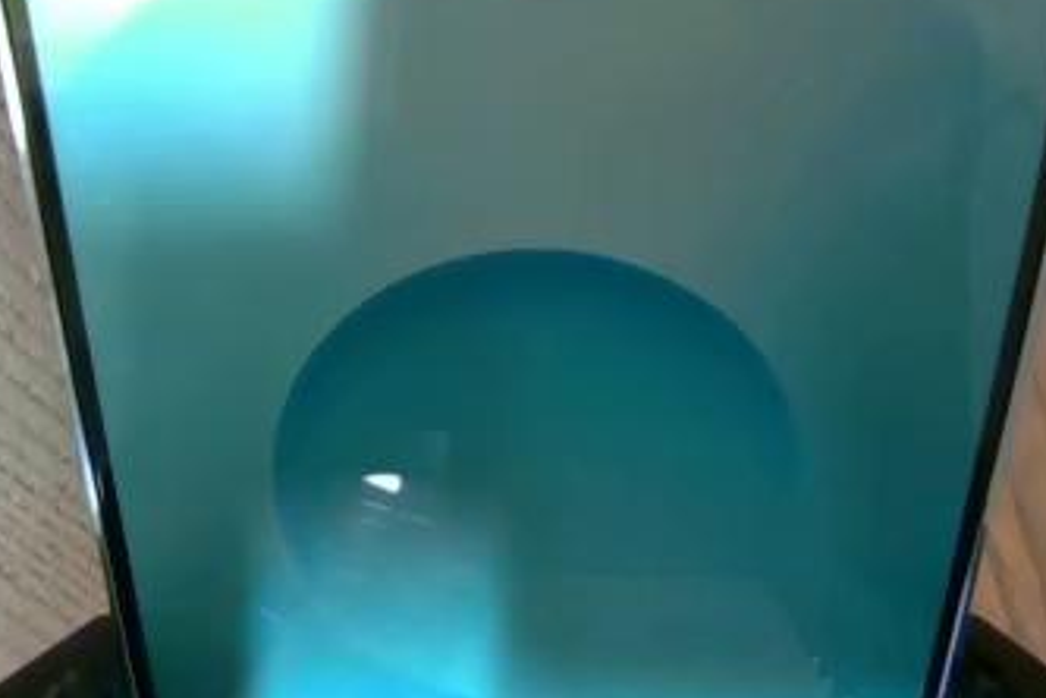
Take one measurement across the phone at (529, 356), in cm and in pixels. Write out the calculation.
Actual size ≈ 7.0 cm
Endpoints: (67, 356), (1022, 356)
Apparent size = 1022 − 67 = 955 px
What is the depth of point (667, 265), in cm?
7.1
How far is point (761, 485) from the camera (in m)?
0.078
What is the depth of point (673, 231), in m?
0.071
